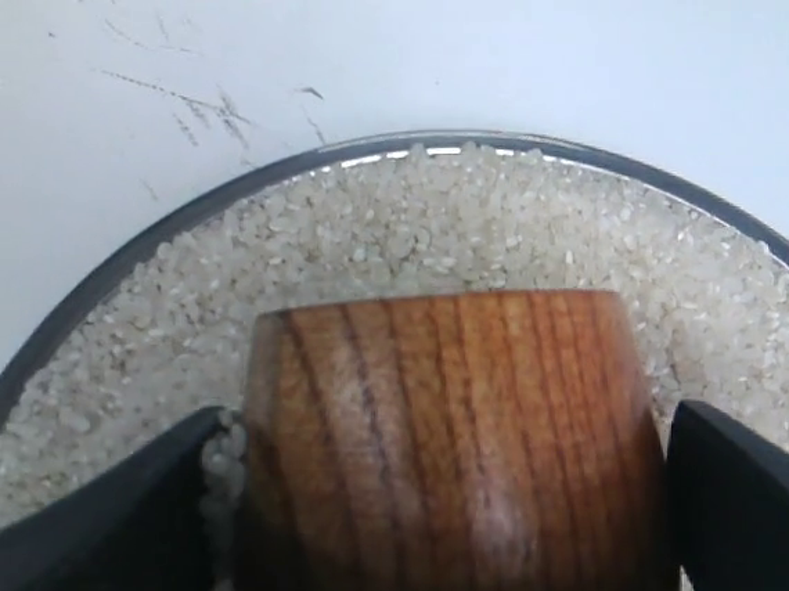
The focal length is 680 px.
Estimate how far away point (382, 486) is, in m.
0.084
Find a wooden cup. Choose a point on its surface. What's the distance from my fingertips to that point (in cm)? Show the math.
Where the fingertips would meet: at (451, 494), depth ≈ 12.0 cm
Wooden cup: at (453, 501), depth ≈ 8.3 cm
Forward = object depth − fingertip depth = 8.3 − 12.0 = -3.7 cm
Right of the fingertips ≈ 0.0 cm
Down from the fingertips ≈ -0.9 cm
Distance = √(forward² + right² + down²) = √((-3.7)² + 0.0² + (-0.9)²) = 3.8 cm
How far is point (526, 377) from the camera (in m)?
0.090
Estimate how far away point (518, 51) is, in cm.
25.3
